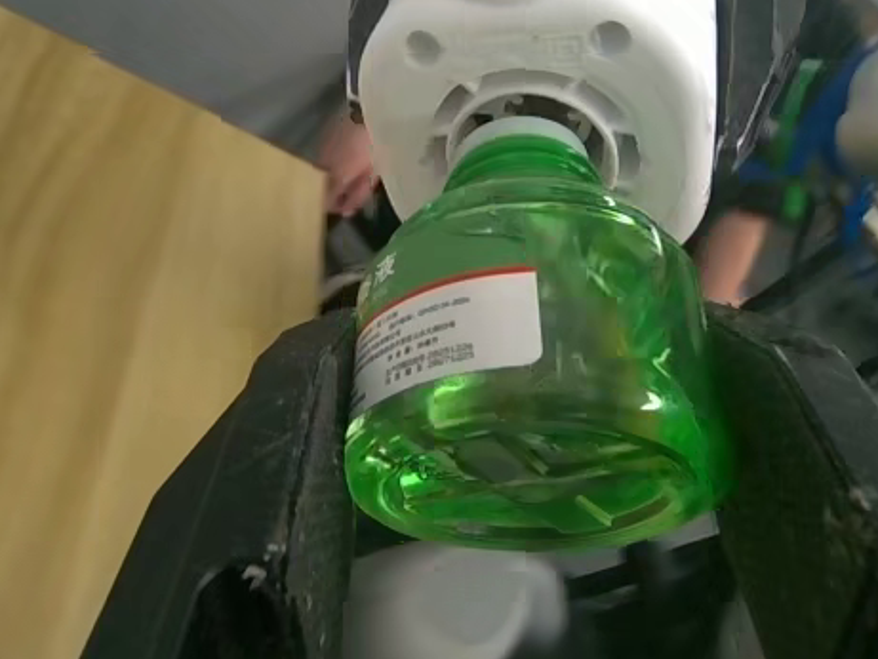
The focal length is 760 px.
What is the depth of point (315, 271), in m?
0.484
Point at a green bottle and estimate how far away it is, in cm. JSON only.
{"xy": [534, 404], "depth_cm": 6.9}
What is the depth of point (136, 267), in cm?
40.1
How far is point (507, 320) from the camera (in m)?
0.073
